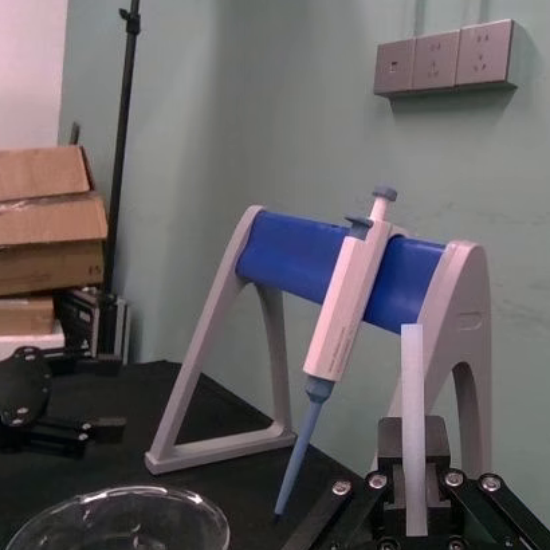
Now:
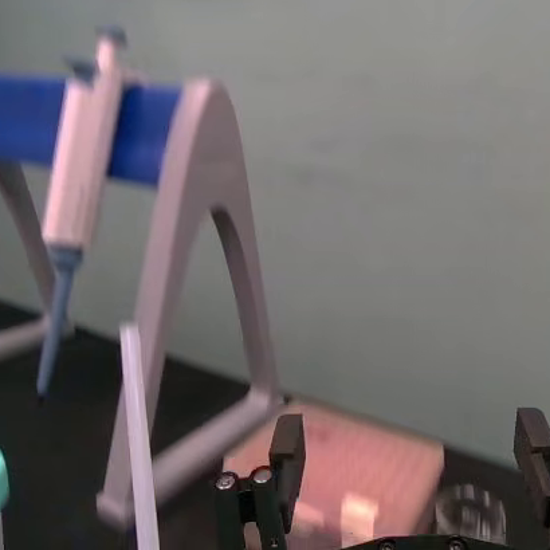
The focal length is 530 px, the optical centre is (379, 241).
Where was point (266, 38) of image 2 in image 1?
[496, 181]
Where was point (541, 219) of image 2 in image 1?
out of view
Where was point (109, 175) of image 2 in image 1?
[364, 316]
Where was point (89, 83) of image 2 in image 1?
[363, 237]
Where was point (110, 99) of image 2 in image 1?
[377, 252]
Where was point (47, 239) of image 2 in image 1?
[308, 372]
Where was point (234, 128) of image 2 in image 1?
[486, 286]
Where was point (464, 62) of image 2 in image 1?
out of view
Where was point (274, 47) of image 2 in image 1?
[503, 190]
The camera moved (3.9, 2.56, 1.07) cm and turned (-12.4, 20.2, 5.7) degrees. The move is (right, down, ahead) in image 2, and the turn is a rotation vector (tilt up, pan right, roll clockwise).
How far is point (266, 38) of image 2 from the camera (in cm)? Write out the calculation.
Match in image 1: (496, 181)
Lens distortion: small
Corrected for the turn = (496, 181) rotated by (12.4, -20.2, -5.7) degrees = (295, 58)
Disparity in x = 295 - 266 = 29 px
Pixels from centre = 295 - 379 = -84 px
Depth = (focal length * move right - pixels from centre * move ahead) / disparity = (530 * 3.9 - (-84) * 1.07) / 29 = (2067 - (-89.88)) / 29 = 2156.88 / 29 = 74.4 cm
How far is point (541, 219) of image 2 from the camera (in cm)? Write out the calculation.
Match in image 1: out of view, so can't triangulate
Depth: about 64.4 cm
